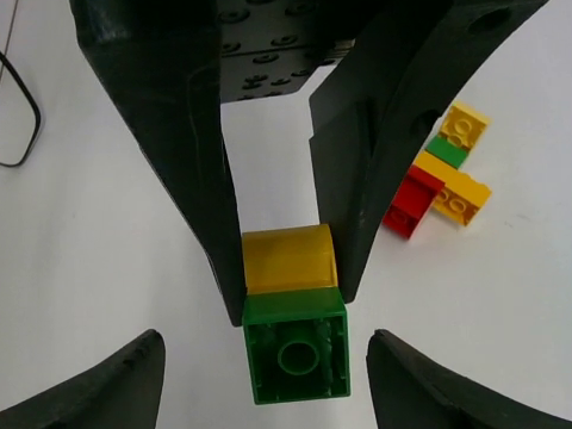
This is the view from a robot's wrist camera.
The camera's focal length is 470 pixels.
For the fingertips to be even with the yellow brick at 462,128, the arm must advance 247 millimeters.
The left/right displacement of the yellow lego at 287,259 relative to the tool tip is 8 millimeters right.
Measured from the camera, the yellow lego at 287,259 is 165 millimeters away.
The side-to-side move that centers the gripper on the yellow brick at 462,128 is 155 millimeters right.
